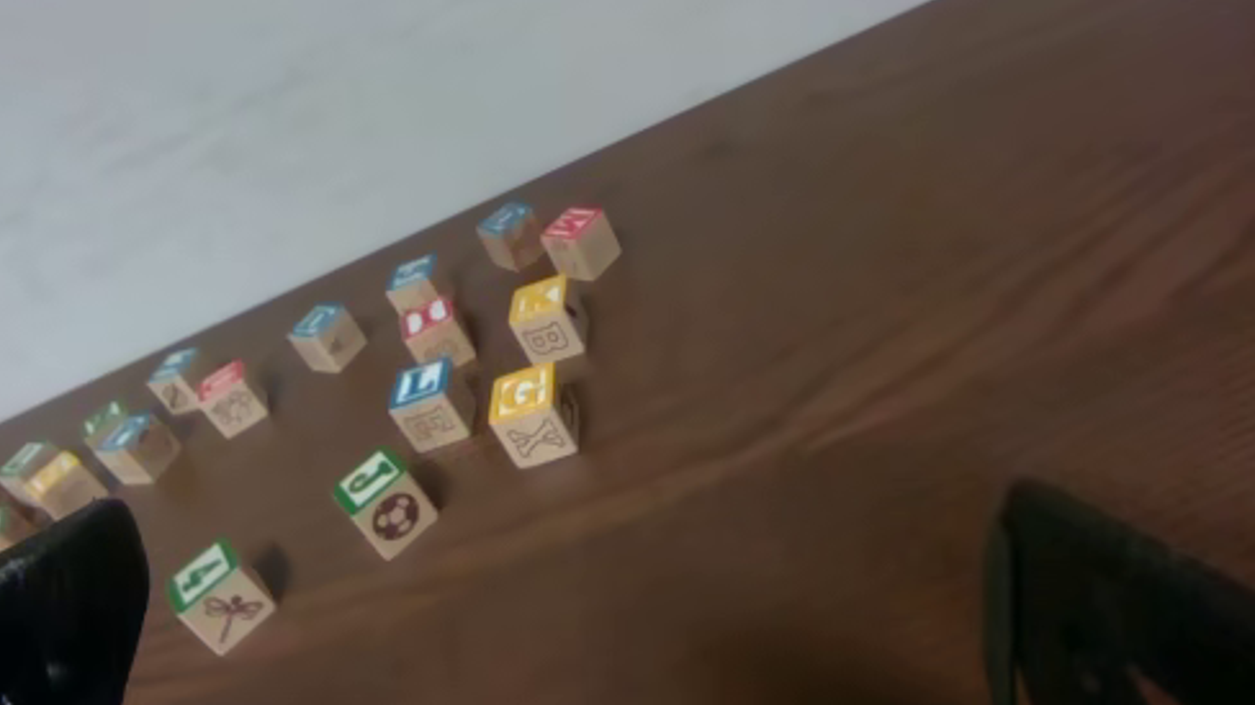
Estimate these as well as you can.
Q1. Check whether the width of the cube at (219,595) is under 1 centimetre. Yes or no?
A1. No.

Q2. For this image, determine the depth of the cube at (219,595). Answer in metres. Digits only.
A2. 0.349

